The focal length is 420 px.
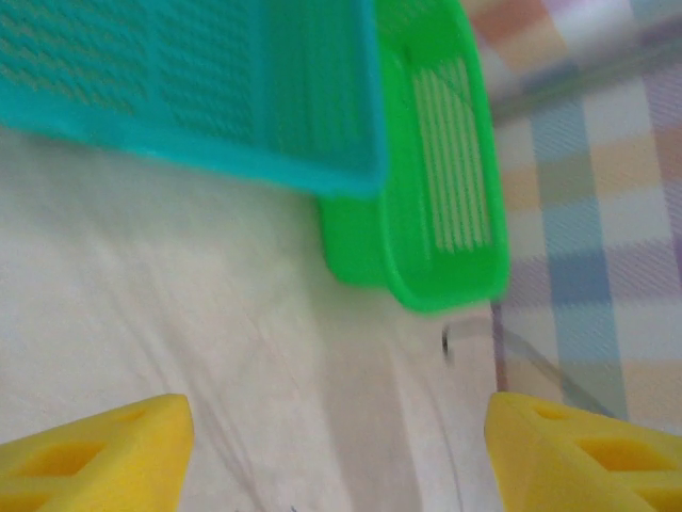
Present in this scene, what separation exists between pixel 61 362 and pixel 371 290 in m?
0.297

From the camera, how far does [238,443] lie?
0.309 m

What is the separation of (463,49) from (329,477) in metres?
0.515

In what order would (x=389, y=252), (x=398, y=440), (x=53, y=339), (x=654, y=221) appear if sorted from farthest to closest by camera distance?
(x=654, y=221)
(x=398, y=440)
(x=389, y=252)
(x=53, y=339)

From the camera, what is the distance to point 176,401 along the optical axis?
8.7 cm

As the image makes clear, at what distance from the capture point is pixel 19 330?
0.724 ft

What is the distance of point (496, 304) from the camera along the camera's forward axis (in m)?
0.773

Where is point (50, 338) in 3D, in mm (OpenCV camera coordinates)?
(-158, 45, 230)

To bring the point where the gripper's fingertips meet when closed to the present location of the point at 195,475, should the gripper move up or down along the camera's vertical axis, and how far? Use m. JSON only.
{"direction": "down", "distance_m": 0.112}

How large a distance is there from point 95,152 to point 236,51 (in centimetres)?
15.6

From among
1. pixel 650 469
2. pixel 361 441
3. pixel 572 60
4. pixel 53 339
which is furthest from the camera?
pixel 572 60

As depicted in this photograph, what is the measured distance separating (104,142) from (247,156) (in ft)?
0.220

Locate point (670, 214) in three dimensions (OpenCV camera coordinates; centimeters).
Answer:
(50.3, -6.4, 61.9)

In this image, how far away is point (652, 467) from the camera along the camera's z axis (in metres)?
0.064

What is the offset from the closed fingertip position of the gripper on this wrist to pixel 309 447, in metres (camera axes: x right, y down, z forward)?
(-0.023, 0.128, 0.267)

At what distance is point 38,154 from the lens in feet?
0.782

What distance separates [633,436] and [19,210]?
0.919ft

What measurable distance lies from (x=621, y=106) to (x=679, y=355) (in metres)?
0.400

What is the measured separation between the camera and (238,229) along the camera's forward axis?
1.102 ft

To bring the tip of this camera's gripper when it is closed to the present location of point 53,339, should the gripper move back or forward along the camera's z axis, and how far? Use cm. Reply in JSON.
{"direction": "forward", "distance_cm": 13.9}

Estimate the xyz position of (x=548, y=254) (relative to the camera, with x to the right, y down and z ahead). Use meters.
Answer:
(0.372, -0.005, 0.726)

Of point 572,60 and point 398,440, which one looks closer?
point 398,440

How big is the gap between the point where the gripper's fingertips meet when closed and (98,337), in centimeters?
21.1

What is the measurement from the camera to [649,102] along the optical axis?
65.7 centimetres

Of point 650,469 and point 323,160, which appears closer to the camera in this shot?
point 650,469

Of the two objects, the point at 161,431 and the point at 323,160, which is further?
the point at 323,160

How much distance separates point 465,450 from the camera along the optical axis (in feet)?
1.846
